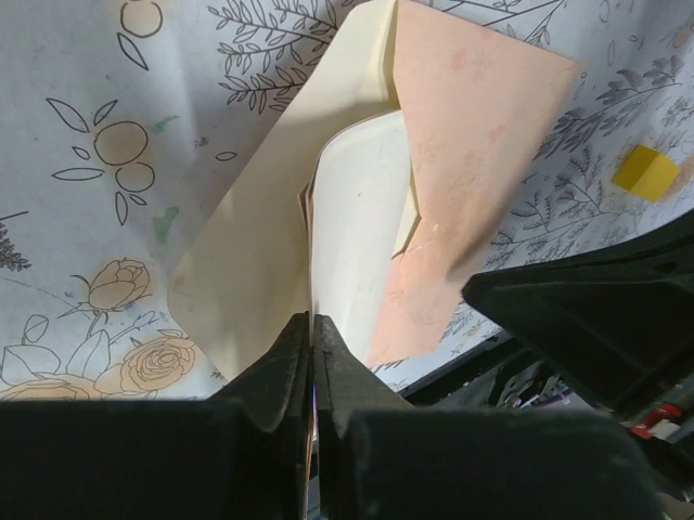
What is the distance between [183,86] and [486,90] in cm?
11.1

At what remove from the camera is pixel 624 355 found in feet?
0.67

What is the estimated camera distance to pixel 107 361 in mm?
147

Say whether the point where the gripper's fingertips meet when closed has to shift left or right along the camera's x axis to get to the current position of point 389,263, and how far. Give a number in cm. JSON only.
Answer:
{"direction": "right", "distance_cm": 2.9}

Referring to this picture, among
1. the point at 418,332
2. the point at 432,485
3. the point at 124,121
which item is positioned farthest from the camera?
the point at 418,332

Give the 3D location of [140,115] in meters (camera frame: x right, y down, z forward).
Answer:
(-0.050, -0.035, 0.111)

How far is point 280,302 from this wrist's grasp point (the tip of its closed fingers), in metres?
0.03

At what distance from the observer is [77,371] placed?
0.466 feet

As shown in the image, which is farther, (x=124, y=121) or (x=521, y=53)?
(x=521, y=53)

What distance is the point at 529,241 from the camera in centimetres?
26.8

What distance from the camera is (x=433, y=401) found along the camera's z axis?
1.066 ft

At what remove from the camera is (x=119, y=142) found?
112 mm

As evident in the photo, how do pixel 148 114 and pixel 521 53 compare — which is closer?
pixel 148 114

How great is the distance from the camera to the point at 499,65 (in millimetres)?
171

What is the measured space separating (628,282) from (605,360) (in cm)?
3.8

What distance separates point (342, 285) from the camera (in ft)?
0.56

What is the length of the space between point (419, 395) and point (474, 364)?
2.10 inches

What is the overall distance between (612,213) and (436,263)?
0.16 metres

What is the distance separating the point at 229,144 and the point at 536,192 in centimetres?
17.0

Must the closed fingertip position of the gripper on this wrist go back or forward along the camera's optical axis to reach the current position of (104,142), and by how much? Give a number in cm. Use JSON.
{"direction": "back", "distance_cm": 3.9}

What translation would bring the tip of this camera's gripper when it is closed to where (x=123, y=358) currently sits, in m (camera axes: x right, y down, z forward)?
(-0.063, 0.012, 0.001)

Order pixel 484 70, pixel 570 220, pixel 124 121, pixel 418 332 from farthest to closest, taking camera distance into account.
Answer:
pixel 570 220 → pixel 418 332 → pixel 484 70 → pixel 124 121

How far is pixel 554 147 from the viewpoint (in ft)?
0.74

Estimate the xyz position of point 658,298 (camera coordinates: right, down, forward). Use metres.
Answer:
(0.125, 0.016, 0.194)

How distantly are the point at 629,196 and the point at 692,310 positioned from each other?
5.67 inches

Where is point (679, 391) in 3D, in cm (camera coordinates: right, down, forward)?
(12.9, 5.1, 18.7)

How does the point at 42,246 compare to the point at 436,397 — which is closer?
the point at 42,246
